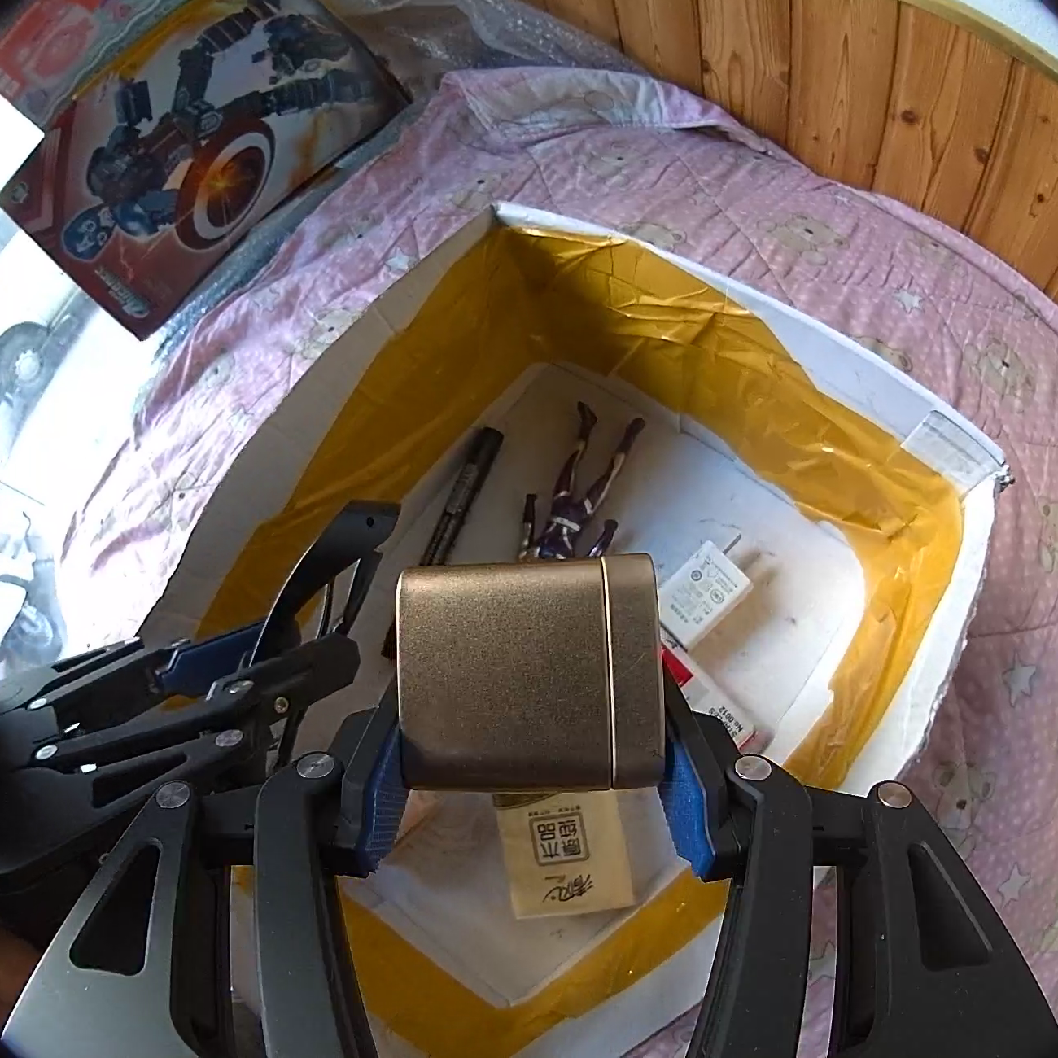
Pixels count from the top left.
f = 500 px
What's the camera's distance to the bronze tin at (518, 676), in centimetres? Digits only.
9.2
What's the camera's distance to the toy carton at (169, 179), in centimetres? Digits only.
34.4
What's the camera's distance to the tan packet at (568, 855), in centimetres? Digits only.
18.4
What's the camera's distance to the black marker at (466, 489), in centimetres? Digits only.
26.6
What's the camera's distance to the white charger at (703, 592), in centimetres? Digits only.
21.2
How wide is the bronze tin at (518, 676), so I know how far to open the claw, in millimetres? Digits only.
52
